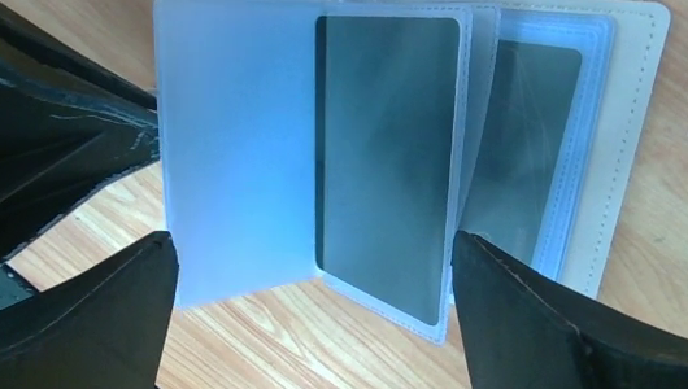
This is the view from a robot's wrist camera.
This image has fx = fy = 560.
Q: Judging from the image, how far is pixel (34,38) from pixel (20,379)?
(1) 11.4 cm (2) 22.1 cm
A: 1
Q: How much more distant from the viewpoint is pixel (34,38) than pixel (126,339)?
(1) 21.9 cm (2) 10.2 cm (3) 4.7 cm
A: 3
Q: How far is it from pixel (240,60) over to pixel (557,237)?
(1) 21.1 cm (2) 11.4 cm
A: 2
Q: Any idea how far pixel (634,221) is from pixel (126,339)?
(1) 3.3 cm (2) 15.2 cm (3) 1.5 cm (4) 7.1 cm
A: 2
